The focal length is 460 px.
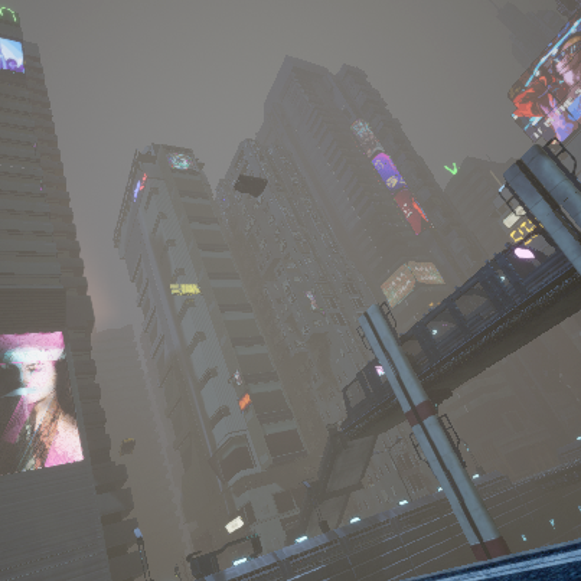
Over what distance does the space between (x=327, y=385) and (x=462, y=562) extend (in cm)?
3830

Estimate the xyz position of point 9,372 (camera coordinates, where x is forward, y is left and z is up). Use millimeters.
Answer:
(57897, 37111, -11012)

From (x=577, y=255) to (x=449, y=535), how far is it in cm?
2991

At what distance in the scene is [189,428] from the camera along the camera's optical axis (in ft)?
228

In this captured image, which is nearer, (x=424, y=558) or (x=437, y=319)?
(x=437, y=319)

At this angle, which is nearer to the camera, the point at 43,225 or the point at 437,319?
the point at 437,319

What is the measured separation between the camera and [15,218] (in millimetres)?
50619

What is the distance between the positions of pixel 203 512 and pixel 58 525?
3356cm

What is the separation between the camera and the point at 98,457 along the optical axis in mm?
44568

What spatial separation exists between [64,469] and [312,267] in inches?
2007

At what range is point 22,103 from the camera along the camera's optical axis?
62.7 meters

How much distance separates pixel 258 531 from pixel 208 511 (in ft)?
56.1

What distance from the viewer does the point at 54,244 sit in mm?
50643

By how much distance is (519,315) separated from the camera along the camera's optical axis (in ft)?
89.2

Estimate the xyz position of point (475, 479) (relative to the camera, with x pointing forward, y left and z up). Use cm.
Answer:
(4843, -1961, -2044)

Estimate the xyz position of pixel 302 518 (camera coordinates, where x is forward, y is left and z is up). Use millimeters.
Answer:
(44712, -1093, -23352)

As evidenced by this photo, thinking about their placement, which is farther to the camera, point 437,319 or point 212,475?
point 212,475

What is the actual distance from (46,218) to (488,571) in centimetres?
5727

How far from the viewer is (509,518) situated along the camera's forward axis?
46.0 m

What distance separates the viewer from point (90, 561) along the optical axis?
35.7 metres

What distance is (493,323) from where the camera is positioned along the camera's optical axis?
91.5 ft

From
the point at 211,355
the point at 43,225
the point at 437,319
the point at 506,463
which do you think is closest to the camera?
the point at 437,319

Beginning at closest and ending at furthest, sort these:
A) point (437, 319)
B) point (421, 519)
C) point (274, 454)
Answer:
1. point (437, 319)
2. point (421, 519)
3. point (274, 454)
